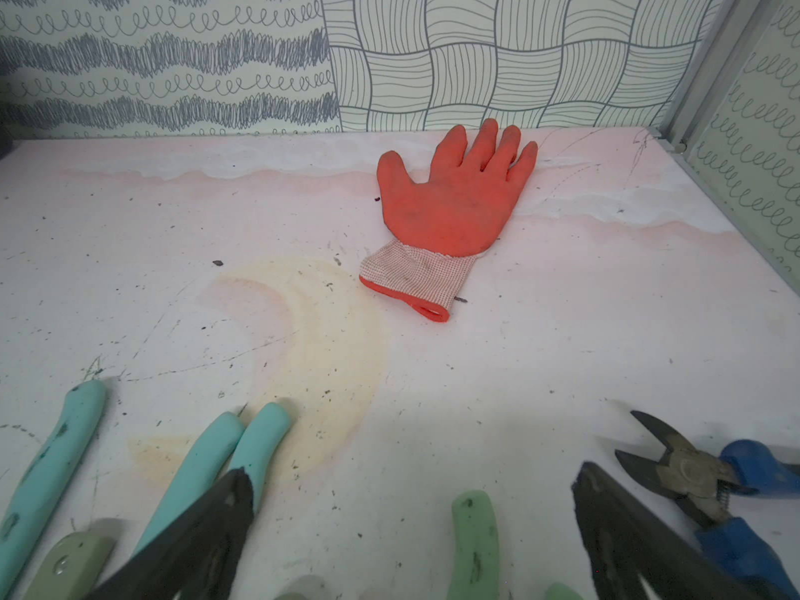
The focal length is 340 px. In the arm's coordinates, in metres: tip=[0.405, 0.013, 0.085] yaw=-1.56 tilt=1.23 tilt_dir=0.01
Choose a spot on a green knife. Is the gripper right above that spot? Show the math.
Green knife: at (474, 540)
Spot straight below the gripper: (409, 538)
Gap right in the picture ≈ 0.026 m
Gap up in the picture ≈ -0.002 m
Picture right, in the arm's axes = (cos(yaw), sin(yaw)) = (cos(-1.56), sin(-1.56)) = (0.011, -1.000)
Picture up, in the arm's axes = (-sin(yaw), cos(yaw)) = (1.000, 0.011)
Move = gap right × picture right + gap up × picture up = 0.026 × (0.011, -1.000) + (-0.002) × (1.000, 0.011) = (-0.002, -0.026) m
Goal = tip + move = (0.405, 0.013) + (-0.002, -0.026) = (0.403, -0.013) m
Distance to move = √((-0.002)² + (-0.026)²) = 0.026 m
Lined up (within 0.02 m)? 0.026 ≥ 0.02, so no
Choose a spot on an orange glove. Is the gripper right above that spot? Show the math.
Orange glove: at (456, 197)
Spot straight below the gripper: (409, 538)
Gap right in the picture ≈ 0.037 m
Gap up in the picture ≈ 0.206 m
Picture right, in the arm's axes = (cos(yaw), sin(yaw)) = (cos(-1.56), sin(-1.56)) = (0.011, -1.000)
Picture up, in the arm's axes = (-sin(yaw), cos(yaw)) = (1.000, 0.011)
Move = gap right × picture right + gap up × picture up = 0.037 × (0.011, -1.000) + 0.206 × (1.000, 0.011) = (0.206, -0.035) m
Goal = tip + move = (0.405, 0.013) + (0.206, -0.035) = (0.611, -0.022) m
Distance to move = √(0.206² + (-0.035)²) = 0.209 m
Lined up (within 0.02 m)? 0.209 ≥ 0.02, so no
